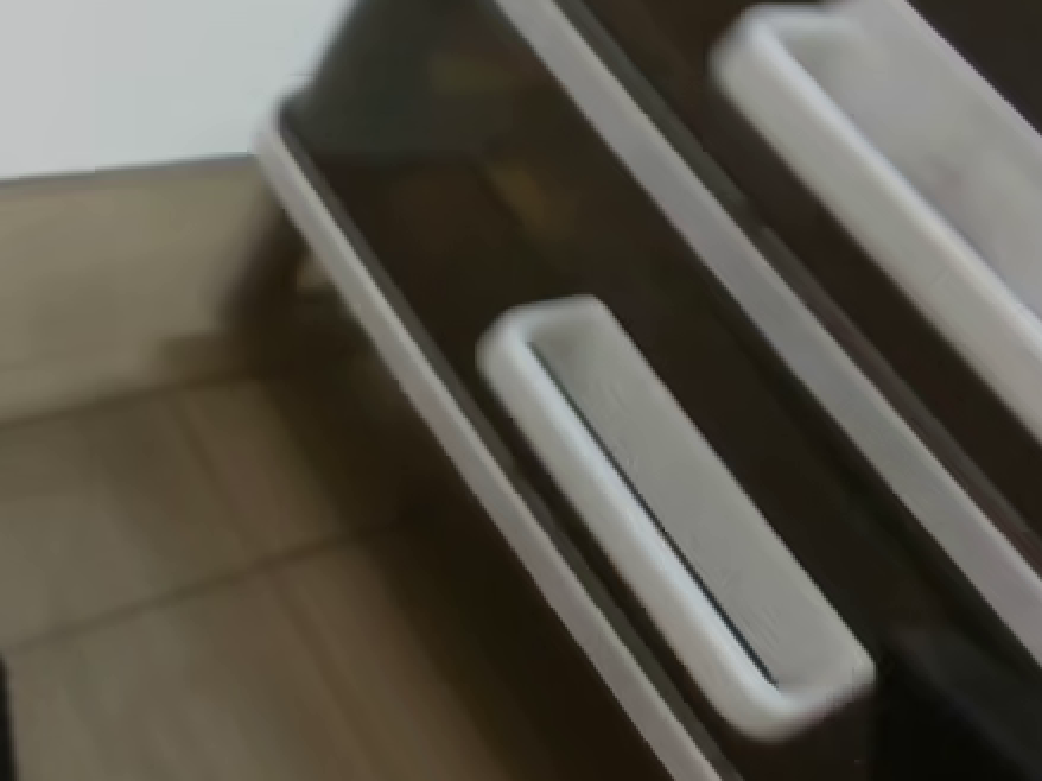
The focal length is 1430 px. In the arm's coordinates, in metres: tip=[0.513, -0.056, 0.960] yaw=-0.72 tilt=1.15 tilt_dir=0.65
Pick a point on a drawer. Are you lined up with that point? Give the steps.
Drawer: at (117, 554)
Where the gripper would land if it went straight down: below the image
Offset right in the image: about 0.019 m
Offset up in the image: about 0.172 m
Image right, in the arm's axes = (cos(yaw), sin(yaw)) = (cos(-0.72), sin(-0.72)) = (0.752, -0.659)
Image up, in the arm's axes = (-sin(yaw), cos(yaw)) = (0.659, 0.752)
Move = offset right * image right + offset up * image up = 0.019 * (0.752, -0.659) + 0.172 * (0.659, 0.752) = (0.128, 0.117) m
Goal = tip + move = (0.513, -0.056) + (0.128, 0.117) = (0.641, 0.061) m
Length of the move = sqrt(0.128^2 + 0.117^2) = 0.173 m
Lined up (within 0.02 m)? 0.173 >= 0.02, so no
